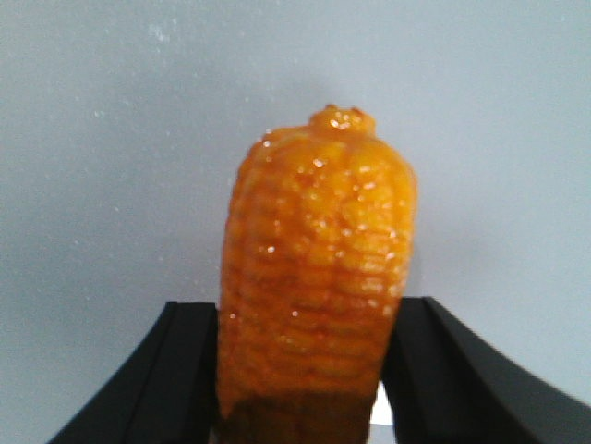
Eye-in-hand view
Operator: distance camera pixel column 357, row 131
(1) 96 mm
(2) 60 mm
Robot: (1) 96 mm
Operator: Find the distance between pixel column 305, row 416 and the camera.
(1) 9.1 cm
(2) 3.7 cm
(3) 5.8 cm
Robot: (1) 9.1 cm
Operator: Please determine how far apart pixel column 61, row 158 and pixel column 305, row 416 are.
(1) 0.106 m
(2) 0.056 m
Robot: (1) 0.106 m
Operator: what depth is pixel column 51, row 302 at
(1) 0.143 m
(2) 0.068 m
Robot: (1) 0.143 m
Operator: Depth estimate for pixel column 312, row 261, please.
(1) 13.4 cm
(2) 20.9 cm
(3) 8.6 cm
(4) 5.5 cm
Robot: (3) 8.6 cm
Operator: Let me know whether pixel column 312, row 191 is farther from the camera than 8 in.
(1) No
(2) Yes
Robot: (1) No
